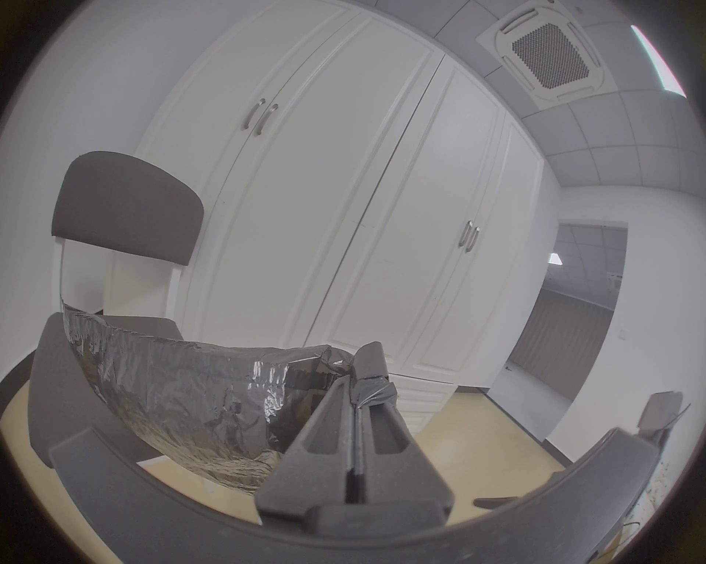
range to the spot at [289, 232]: 50.3 cm
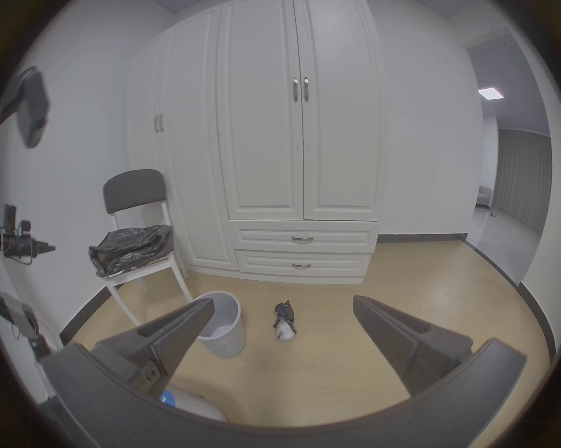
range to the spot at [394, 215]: 118.5 cm
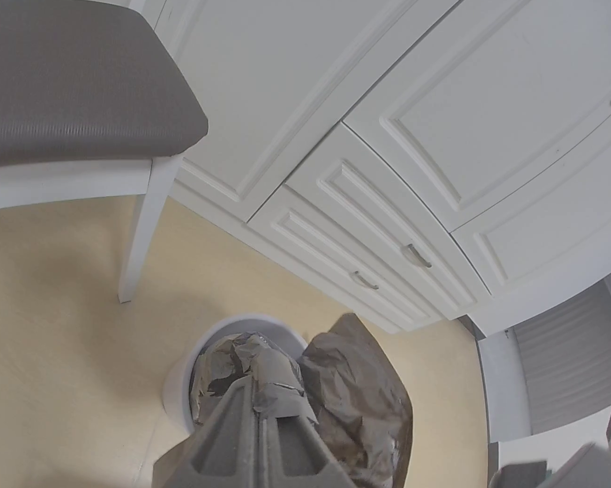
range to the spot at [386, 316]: 91.0 cm
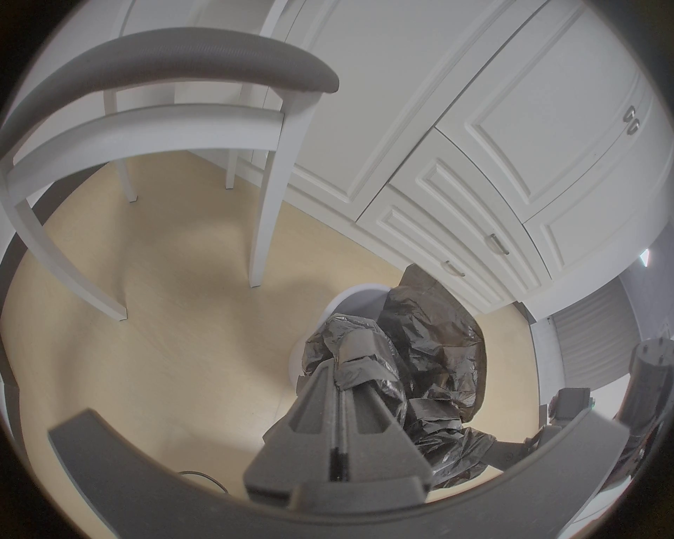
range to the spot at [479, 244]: 48.7 cm
